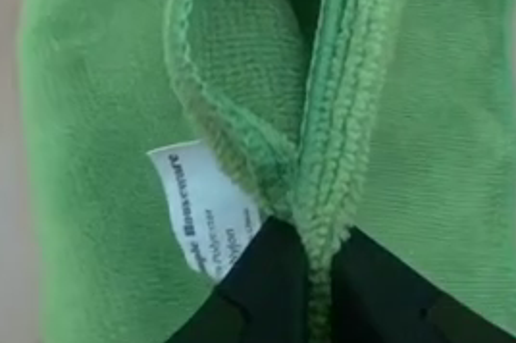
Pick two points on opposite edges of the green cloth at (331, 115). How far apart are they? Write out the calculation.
Real size ≈ 14.0 cm
Edges: (25, 122), (514, 111)
Size in the image = √((514 - 25)² + (122 - 111)²) = 489 px
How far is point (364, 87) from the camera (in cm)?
9.9
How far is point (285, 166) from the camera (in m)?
0.100
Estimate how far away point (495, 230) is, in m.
0.183
